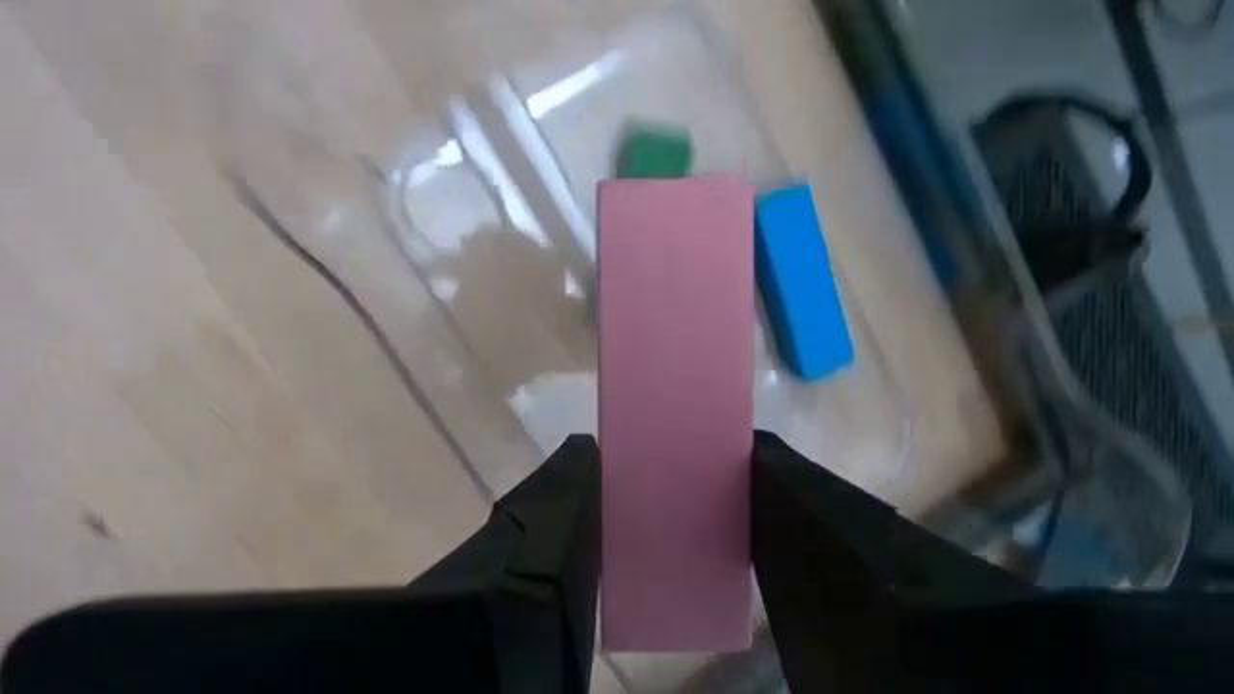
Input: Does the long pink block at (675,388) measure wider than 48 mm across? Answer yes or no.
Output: no
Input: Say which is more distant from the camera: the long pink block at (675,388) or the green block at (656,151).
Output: The green block lies farther out.
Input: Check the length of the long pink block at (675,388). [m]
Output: Looks like 0.07 m.
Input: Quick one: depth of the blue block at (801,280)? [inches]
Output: About 9 in from the camera.
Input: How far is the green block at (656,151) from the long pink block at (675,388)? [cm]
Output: Somewhere around 15 cm.
